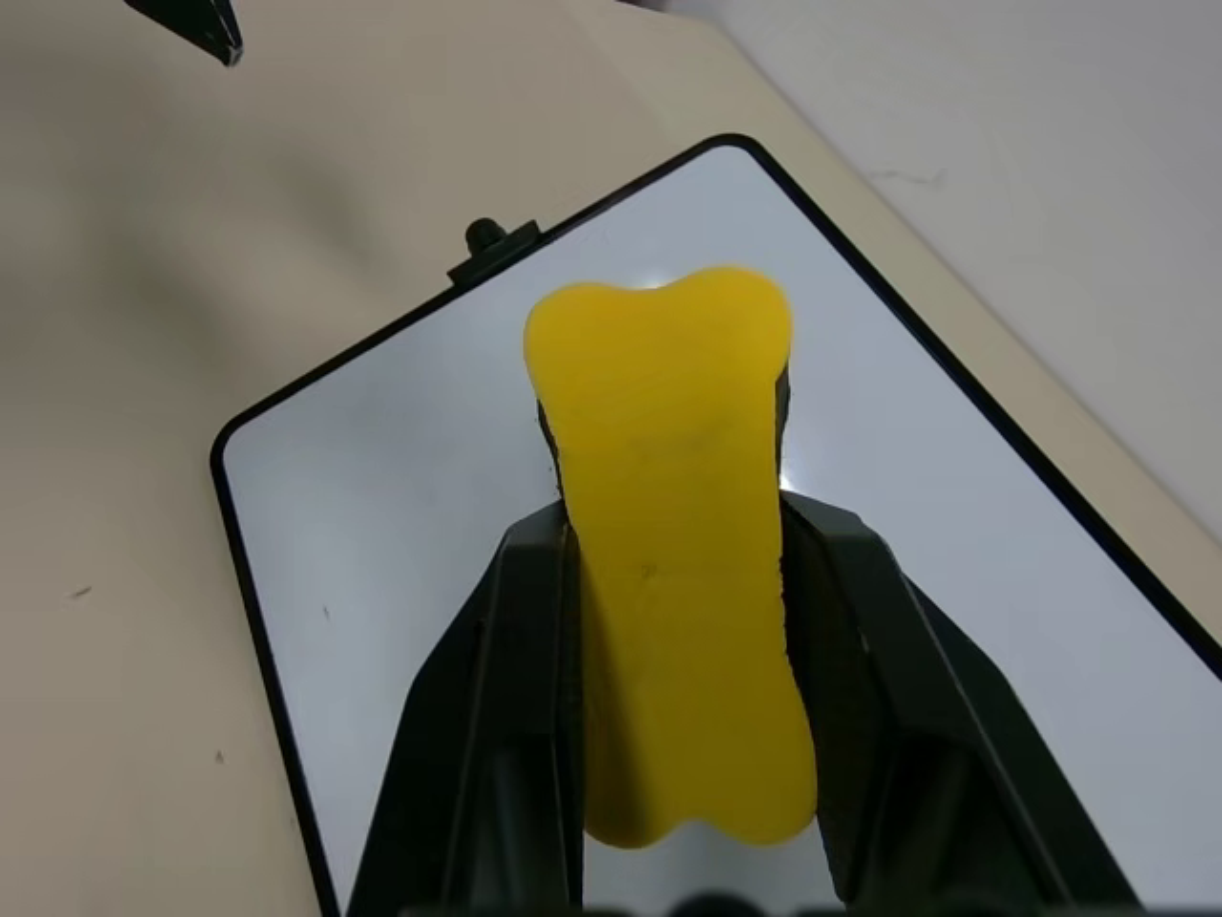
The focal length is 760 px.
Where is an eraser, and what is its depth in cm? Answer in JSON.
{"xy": [671, 554], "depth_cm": 8.4}
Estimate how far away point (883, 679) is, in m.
0.065
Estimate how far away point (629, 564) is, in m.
0.085
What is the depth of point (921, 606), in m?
0.072
